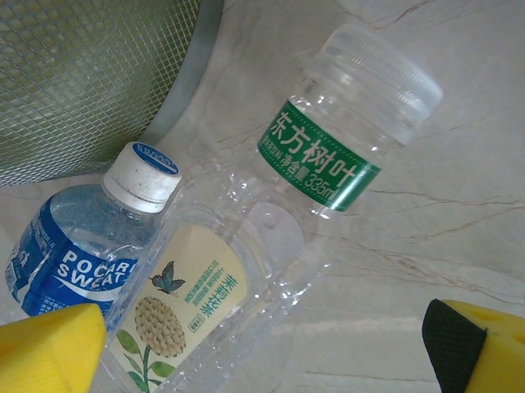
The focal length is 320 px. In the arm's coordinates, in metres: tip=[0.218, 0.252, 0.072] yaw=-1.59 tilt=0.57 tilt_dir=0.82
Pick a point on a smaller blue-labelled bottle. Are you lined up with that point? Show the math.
Smaller blue-labelled bottle: at (75, 254)
Spot straight below the gripper: (320, 262)
Error right in the image ≈ -0.091 m
Error up in the image ≈ 0.008 m
Image right, in the arm's axes = (cos(yaw), sin(yaw)) = (cos(-1.59), sin(-1.59)) = (-0.019, -1.000)
Image up, in the arm's axes = (-sin(yaw), cos(yaw)) = (1.000, -0.019)
Move = error right · image right + error up · image up = -0.091 · (-0.019, -1.000) + 0.008 · (1.000, -0.019) = (0.010, 0.091) m
Goal = tip + move = (0.218, 0.252) + (0.010, 0.091) = (0.228, 0.343) m
Length of the move = √(0.010² + 0.091²) = 0.092 m
Lined up (within 0.02 m)? 0.092 ≥ 0.02, so no
